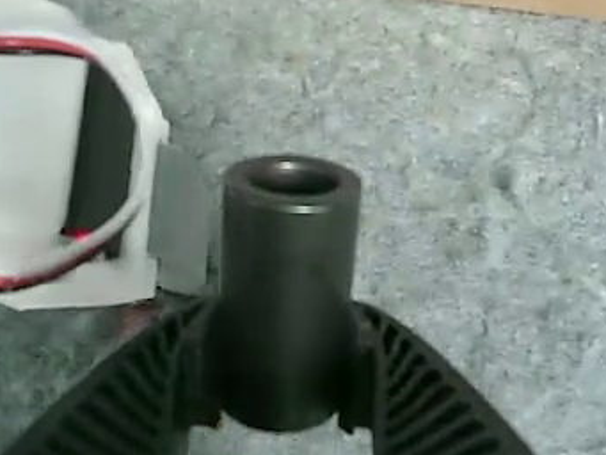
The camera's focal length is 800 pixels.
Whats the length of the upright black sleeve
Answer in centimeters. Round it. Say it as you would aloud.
Four centimetres
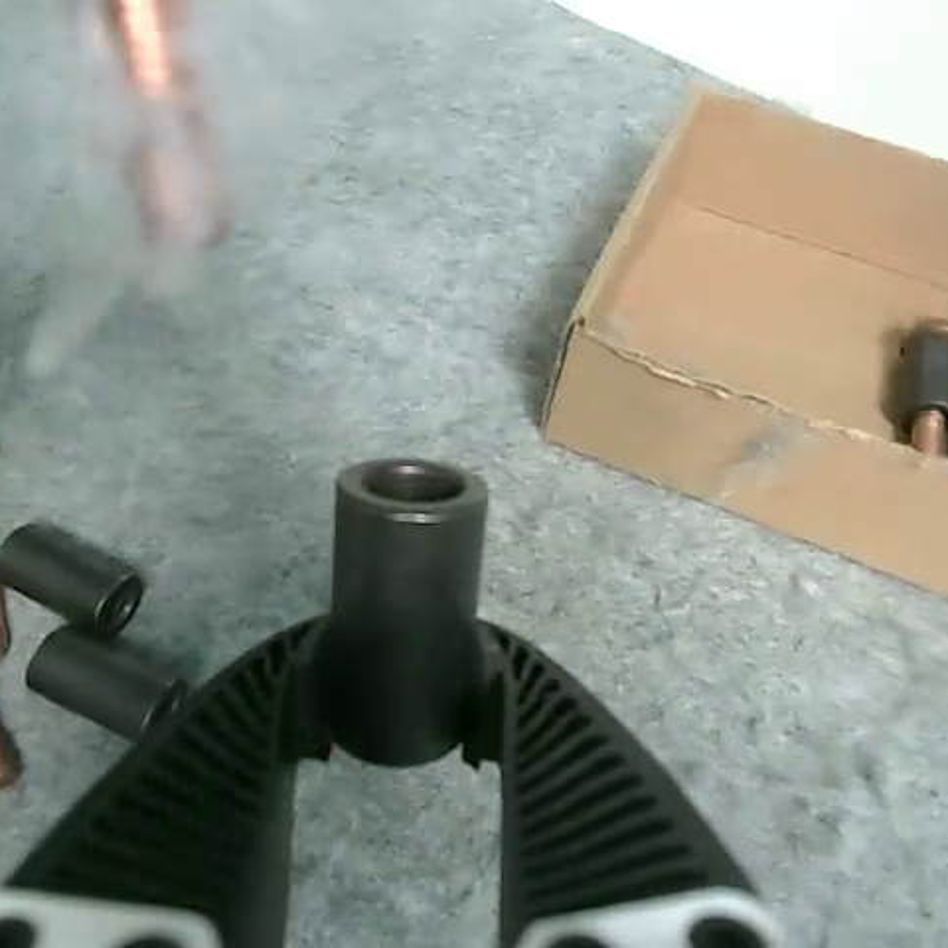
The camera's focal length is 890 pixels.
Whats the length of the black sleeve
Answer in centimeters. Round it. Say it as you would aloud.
Four centimetres
